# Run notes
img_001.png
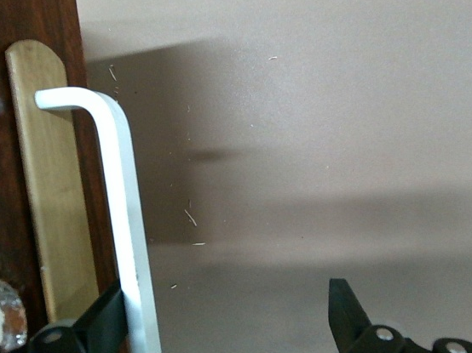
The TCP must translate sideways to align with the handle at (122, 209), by 40 millimetres to the left.
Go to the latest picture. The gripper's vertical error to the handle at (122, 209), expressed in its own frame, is 46 millimetres up.
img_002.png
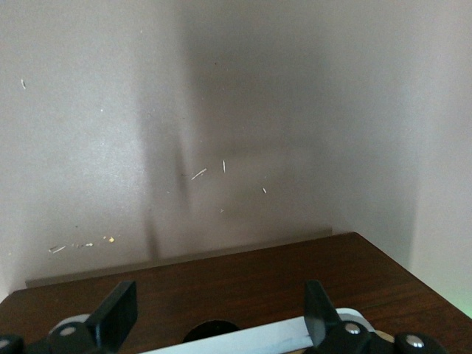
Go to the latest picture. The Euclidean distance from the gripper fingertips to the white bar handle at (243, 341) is 31 millimetres.
